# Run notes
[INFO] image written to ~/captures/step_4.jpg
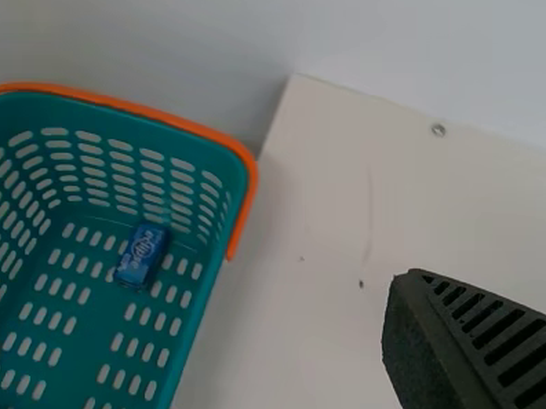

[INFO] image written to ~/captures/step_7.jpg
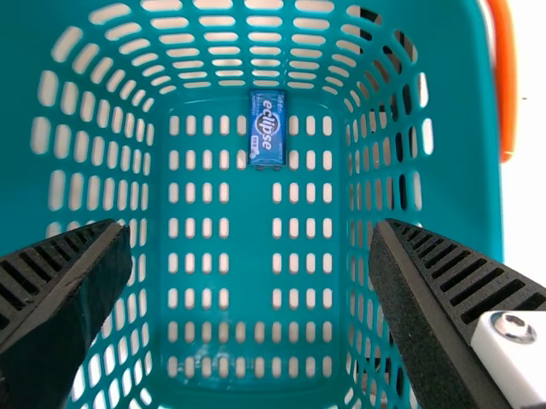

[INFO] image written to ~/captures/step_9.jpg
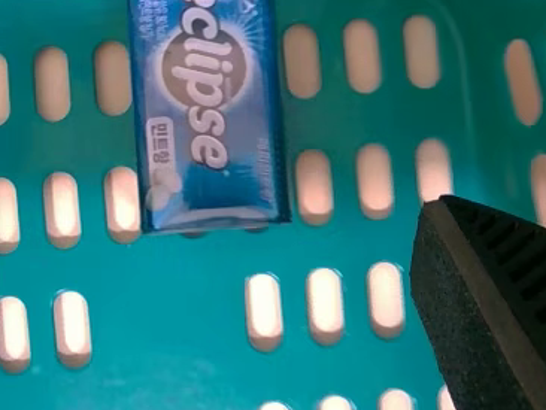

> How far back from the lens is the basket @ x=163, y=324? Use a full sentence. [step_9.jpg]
The basket @ x=163, y=324 has a depth from the camera of 17.3 cm.
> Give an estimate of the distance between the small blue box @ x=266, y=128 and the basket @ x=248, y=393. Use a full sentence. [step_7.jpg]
The direct distance between the small blue box @ x=266, y=128 and the basket @ x=248, y=393 works out to 27.5 cm.
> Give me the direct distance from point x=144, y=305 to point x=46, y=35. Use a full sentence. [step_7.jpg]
Point x=144, y=305 and point x=46, y=35 sit about 24.0 cm from each other.
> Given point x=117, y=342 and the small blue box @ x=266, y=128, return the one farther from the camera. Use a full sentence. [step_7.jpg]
Of point x=117, y=342 and the small blue box @ x=266, y=128, the more remote from the camera is the small blue box @ x=266, y=128.
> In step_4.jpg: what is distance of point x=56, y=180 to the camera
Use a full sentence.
The distance from the camera to point x=56, y=180 is 59.1 cm.
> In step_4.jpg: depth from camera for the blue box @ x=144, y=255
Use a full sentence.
The blue box @ x=144, y=255 has a depth from the camera of 60.4 cm.
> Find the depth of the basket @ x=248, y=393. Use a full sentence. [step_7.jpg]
The z-distance from the camera to the basket @ x=248, y=393 is 34.5 cm.
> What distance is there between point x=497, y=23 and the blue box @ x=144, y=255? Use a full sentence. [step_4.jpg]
Point x=497, y=23 and the blue box @ x=144, y=255 sit about 42.1 cm from each other.
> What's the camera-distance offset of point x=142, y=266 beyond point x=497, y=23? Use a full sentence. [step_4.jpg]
Measured from the camera, point x=142, y=266 sits behind point x=497, y=23 by 9.1 cm.
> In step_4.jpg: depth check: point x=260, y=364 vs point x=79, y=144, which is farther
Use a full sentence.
Out of point x=260, y=364 and point x=79, y=144, the one further from the camera is point x=79, y=144.
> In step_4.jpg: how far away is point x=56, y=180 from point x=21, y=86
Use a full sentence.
A string stretched from point x=21, y=86 to point x=56, y=180 would measure 13.2 cm.
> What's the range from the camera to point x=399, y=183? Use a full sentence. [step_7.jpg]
Point x=399, y=183 lies at roughly 23.7 cm from the camera.
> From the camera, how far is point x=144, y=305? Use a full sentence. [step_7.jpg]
The photo places point x=144, y=305 at a depth of 32.6 cm.
